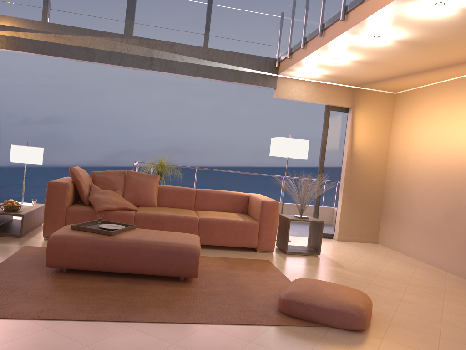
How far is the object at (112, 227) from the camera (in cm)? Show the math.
Edges: (99, 225), (125, 227)
Real span ~ 24.9 cm
Span in pixels = sqrt((125 - 99)**2 + (227 - 225)**2) = 26 px
Focal length ~ 400 px
Distance = focal length * real span / span in pixels = 400 * 24.9 / 26 = 383.1 cm
